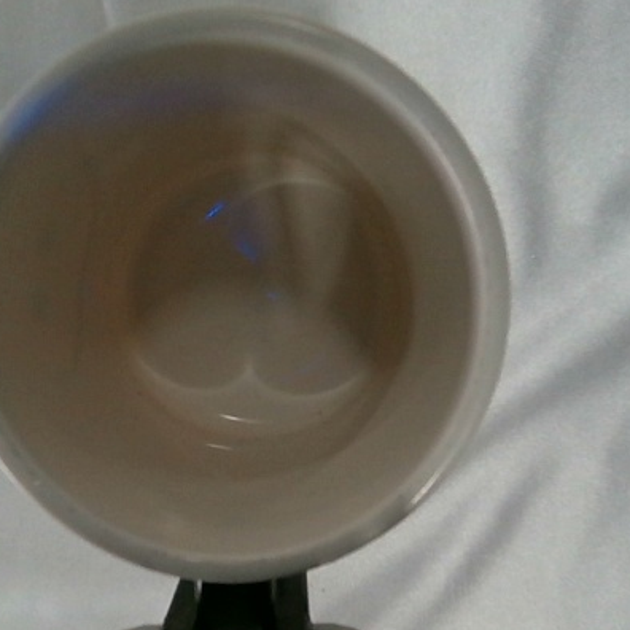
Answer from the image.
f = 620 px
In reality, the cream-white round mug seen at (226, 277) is 10.3 centimetres wide.
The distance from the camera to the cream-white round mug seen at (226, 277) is 18.5 centimetres.
